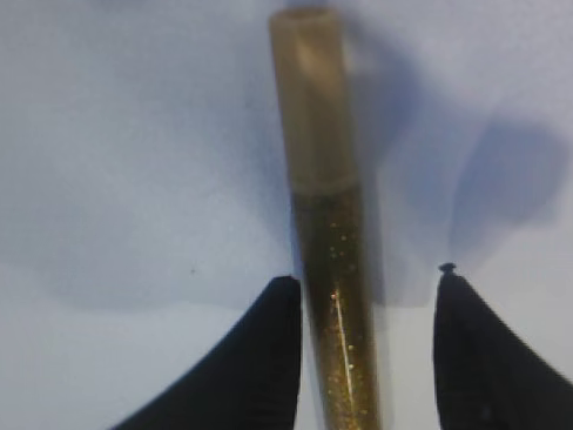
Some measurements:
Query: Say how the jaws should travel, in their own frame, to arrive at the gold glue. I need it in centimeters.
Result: 0.9 left, then 1.6 up, then 0.2 back
